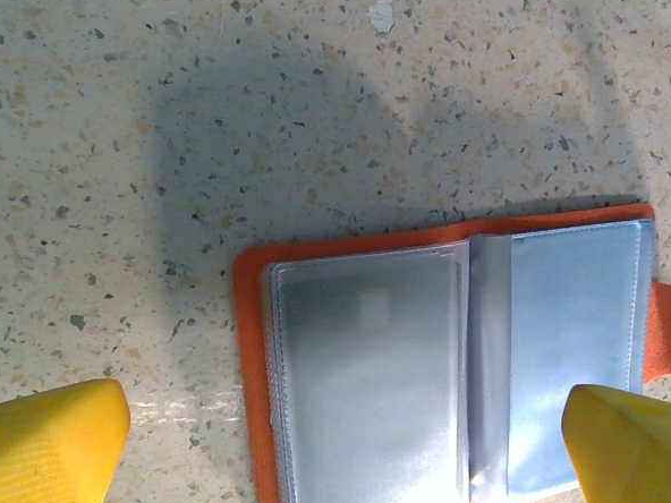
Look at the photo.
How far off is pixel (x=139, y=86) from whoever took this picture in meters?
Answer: Approx. 0.110 metres
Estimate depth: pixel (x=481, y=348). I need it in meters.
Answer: Approx. 0.137 metres
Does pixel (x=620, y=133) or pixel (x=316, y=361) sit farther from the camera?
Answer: Pixel (x=620, y=133)
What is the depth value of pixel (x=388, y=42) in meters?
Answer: Approx. 0.124 metres
